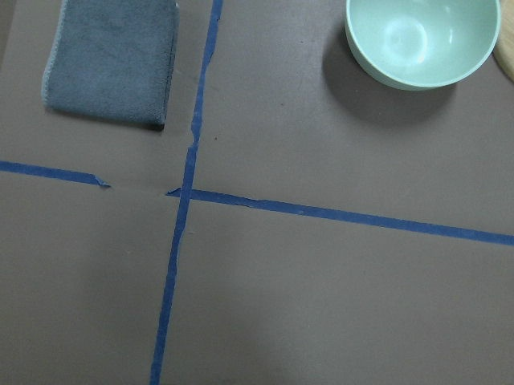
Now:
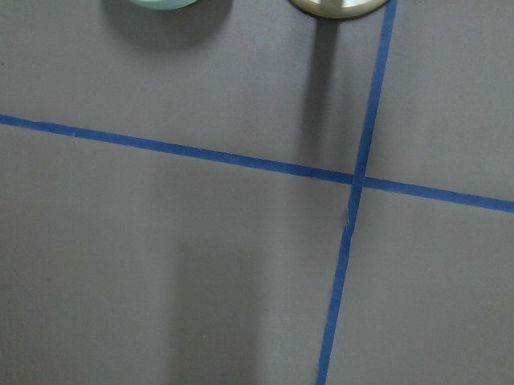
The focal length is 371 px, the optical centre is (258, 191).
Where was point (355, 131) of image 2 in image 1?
out of view
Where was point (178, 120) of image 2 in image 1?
[410, 196]
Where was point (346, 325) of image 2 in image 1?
out of view
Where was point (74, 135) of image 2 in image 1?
[300, 213]
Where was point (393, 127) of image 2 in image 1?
out of view
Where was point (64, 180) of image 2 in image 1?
[291, 260]
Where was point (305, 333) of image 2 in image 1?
out of view
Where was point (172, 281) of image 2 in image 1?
[412, 362]
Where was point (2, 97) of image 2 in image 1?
[218, 174]
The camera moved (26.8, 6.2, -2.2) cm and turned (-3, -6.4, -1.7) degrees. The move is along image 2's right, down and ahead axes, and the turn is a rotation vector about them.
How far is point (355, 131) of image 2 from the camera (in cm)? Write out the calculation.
Same point in image 1: out of view, so can't triangulate
Depth by eye ≈ 35.2 cm
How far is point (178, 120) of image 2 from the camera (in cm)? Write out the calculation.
Same point in image 1: (410, 196)
Lens distortion: small
With the camera's turn undone = (410, 196) rotated by (3, 6.4, 1.7) degrees = (461, 182)
Shift in x = 461 − 178 = 283 px
Pixels from centre = 461 − 258 = 203 px
Depth = (focal length × move right − pixels from centre × move ahead) ÷ shift = (371 × 26.8 − 203 × (-2.2)) ÷ 283 = (9942.8 − (-446.6)) ÷ 283 = 10389.4 ÷ 283 = 36.7 cm
